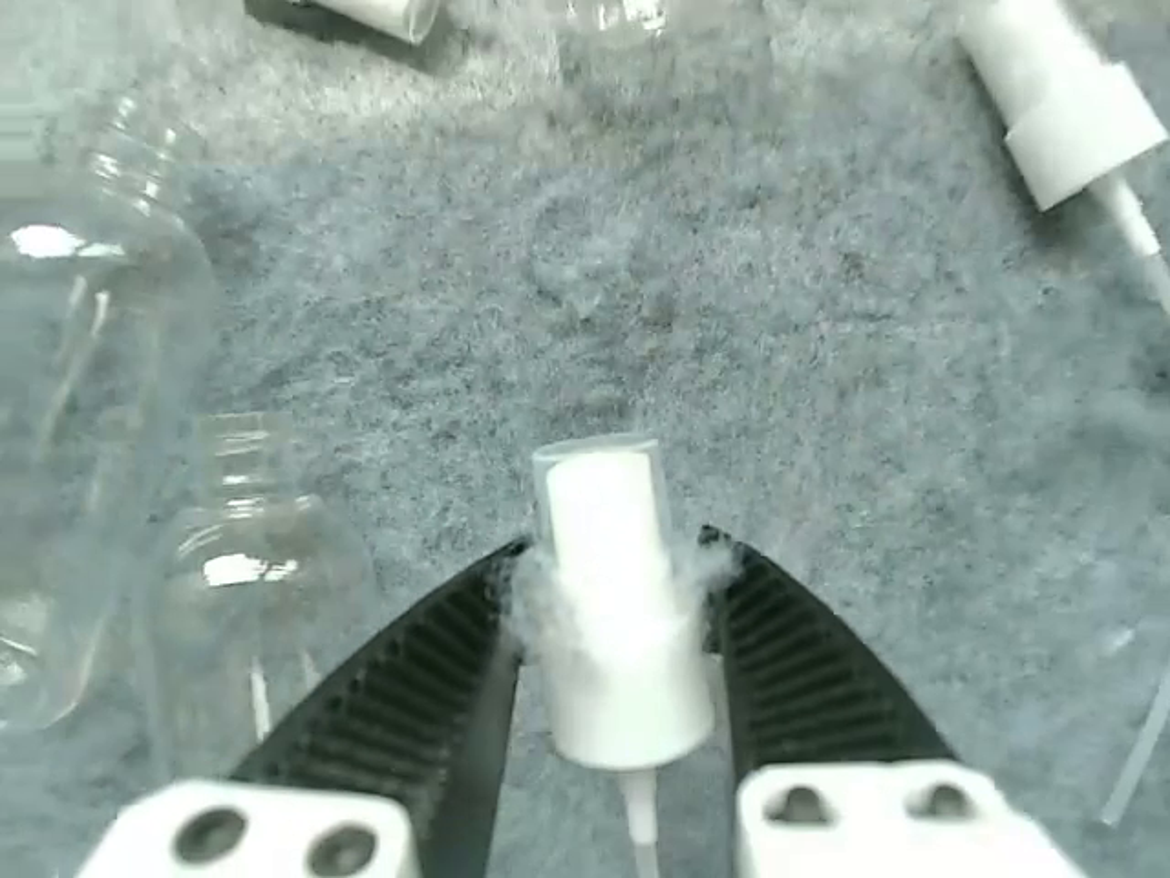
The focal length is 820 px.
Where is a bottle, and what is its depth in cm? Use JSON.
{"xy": [258, 608], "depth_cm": 16.9}
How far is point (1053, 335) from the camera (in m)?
0.172
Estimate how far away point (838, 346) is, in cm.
17.1
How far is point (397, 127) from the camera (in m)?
0.165
